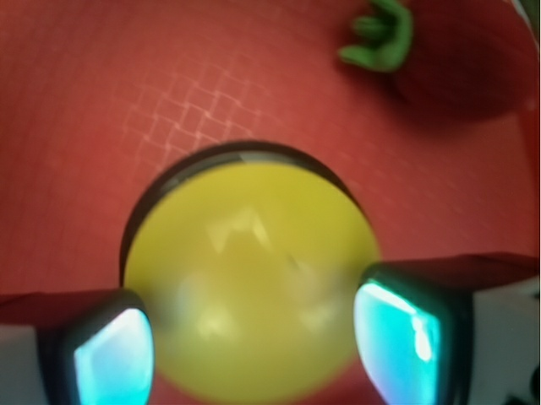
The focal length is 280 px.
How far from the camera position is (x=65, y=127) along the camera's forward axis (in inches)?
3.62

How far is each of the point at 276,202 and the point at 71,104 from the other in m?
0.080

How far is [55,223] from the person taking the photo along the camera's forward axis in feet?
0.309

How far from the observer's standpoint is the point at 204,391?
0.240 ft

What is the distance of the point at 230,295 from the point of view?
0.069m

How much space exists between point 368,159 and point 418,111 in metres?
0.029

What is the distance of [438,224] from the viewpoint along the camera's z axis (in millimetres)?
112

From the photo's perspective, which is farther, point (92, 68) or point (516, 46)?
point (92, 68)

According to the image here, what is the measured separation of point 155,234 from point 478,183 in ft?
0.421

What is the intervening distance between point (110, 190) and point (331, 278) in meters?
0.078

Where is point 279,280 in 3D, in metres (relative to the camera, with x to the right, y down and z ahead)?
(0.006, 0.019, 0.070)

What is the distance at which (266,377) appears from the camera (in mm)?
74

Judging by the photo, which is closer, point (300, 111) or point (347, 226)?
point (347, 226)

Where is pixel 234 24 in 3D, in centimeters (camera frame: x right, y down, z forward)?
(-0.8, -6.4, 9.5)

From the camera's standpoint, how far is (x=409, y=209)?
0.110m

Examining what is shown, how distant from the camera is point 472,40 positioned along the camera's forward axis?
6.8cm

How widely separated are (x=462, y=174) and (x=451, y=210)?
16 mm

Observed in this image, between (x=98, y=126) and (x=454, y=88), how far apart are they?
0.113m

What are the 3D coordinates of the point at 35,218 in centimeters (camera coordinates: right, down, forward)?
(-7.8, 0.4, 9.3)

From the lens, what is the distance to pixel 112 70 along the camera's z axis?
92 mm
